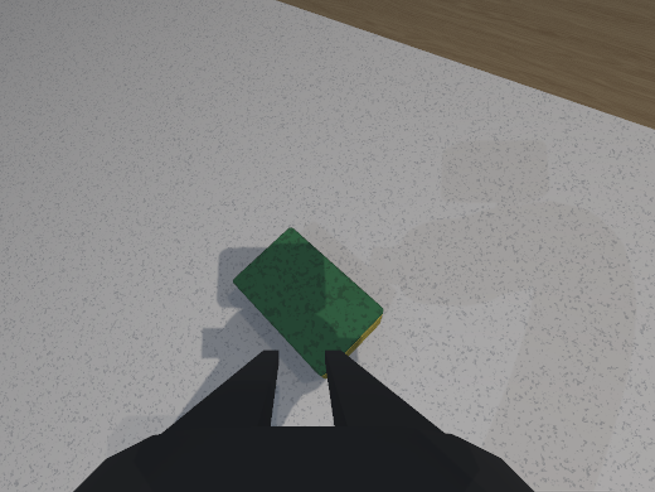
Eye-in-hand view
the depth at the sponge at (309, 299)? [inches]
9.6in

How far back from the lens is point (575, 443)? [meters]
0.233m

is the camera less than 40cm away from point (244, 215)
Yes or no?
yes

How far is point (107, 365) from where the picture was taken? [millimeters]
275mm

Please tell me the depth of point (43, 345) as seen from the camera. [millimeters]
286mm

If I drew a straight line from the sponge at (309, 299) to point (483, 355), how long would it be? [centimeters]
13.2cm

